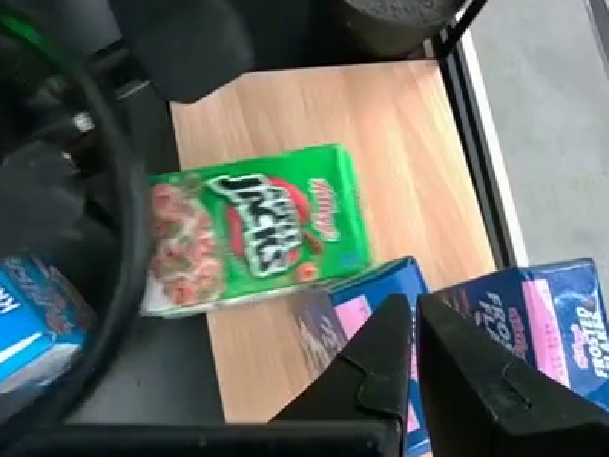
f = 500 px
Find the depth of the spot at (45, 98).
Depth: 14.8 cm.

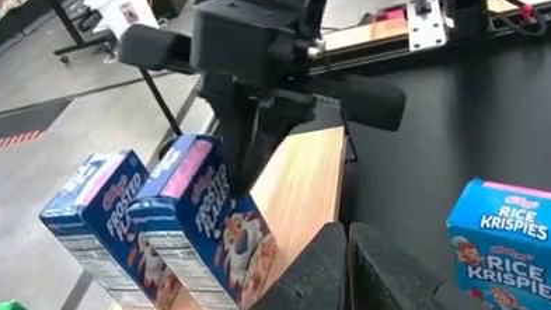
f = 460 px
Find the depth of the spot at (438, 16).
Depth: 67.5 cm.

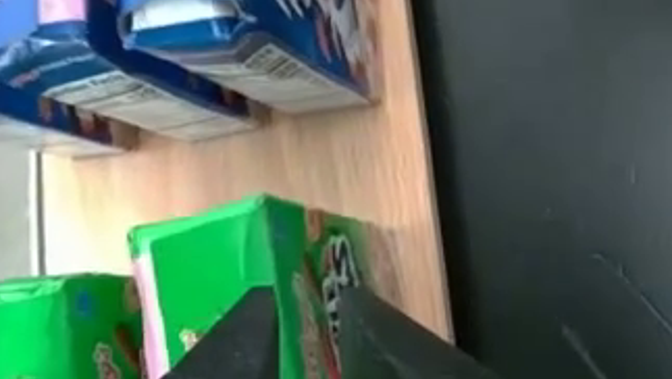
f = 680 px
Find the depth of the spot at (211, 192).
Depth: 29.6 cm.

